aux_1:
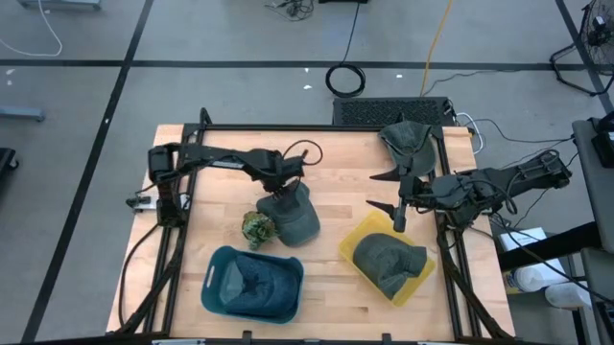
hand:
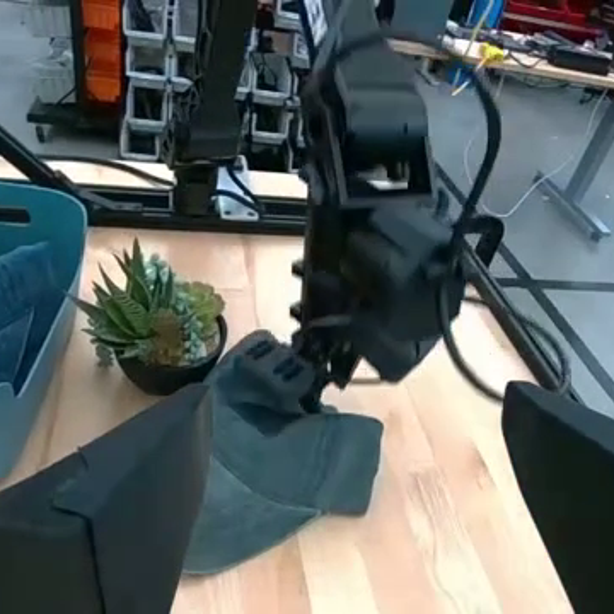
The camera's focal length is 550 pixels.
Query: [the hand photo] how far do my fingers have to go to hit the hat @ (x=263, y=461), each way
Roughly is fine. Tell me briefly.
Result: To touch the hat @ (x=263, y=461), the robot must shift its gripper 4cm left, 20cm down and 25cm forward.
